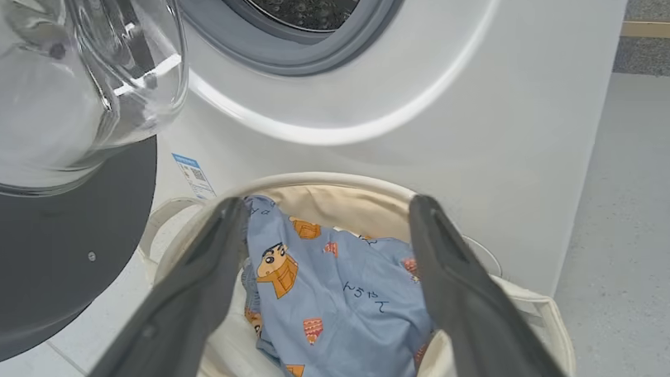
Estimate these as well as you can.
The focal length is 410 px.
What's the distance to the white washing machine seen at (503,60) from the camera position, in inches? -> 12.5 in
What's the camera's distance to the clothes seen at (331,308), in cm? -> 37.0 cm
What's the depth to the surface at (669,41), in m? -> 0.817 m
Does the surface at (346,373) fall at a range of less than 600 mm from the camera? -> yes
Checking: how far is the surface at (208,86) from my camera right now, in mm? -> 566 mm
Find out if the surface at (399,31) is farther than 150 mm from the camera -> yes
